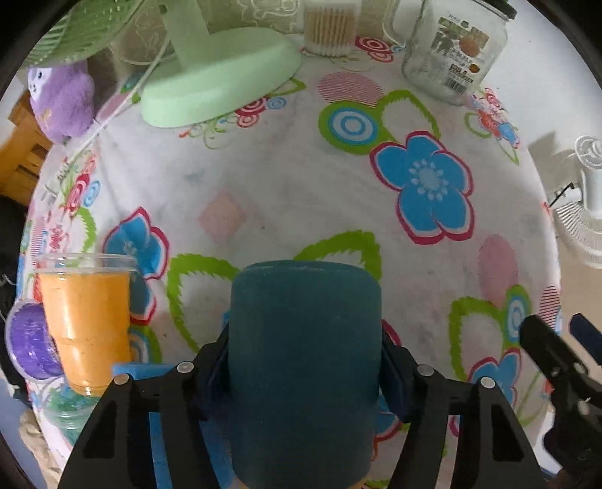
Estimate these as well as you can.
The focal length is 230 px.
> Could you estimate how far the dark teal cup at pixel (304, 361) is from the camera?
Depth: 7.3 centimeters.
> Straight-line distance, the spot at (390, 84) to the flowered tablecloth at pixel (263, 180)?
Somewhere around 15.8 centimeters.
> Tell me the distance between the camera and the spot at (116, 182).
Maybe 14.6 centimeters.
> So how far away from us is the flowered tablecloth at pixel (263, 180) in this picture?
The camera is 14.0 centimeters from the flowered tablecloth at pixel (263, 180).
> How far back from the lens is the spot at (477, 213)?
I'd estimate 13.4 centimeters.
